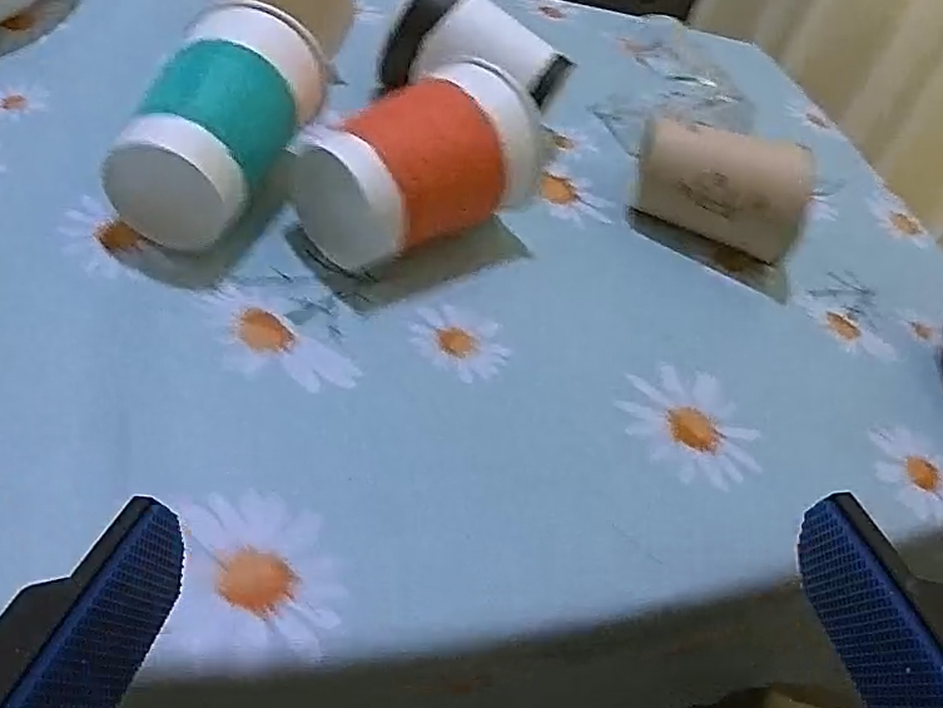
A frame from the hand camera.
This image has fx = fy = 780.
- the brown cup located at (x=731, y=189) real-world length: 9 centimetres
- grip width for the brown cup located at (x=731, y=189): 6 centimetres
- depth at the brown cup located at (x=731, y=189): 38 centimetres
